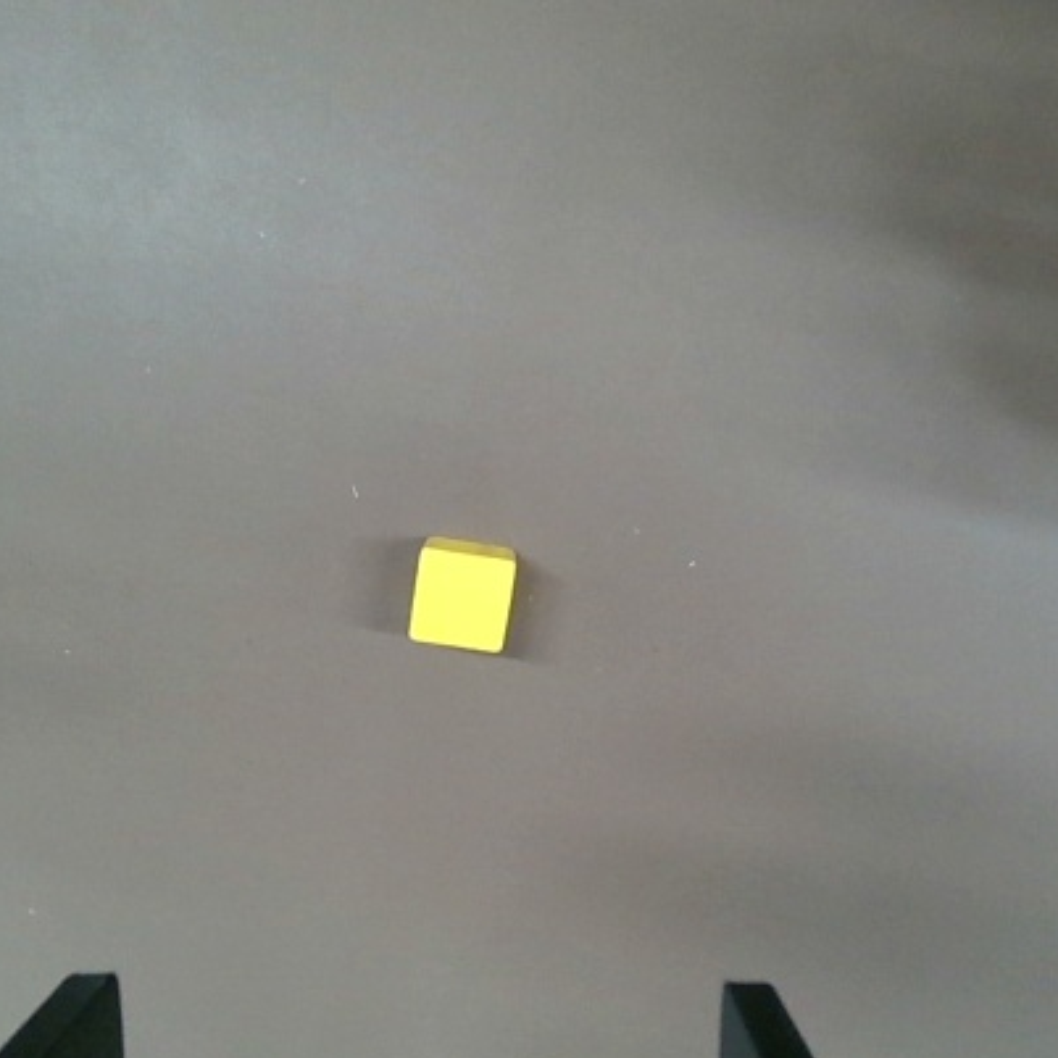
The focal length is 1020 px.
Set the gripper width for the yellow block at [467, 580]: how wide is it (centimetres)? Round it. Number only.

5

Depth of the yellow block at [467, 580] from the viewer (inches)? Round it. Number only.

21

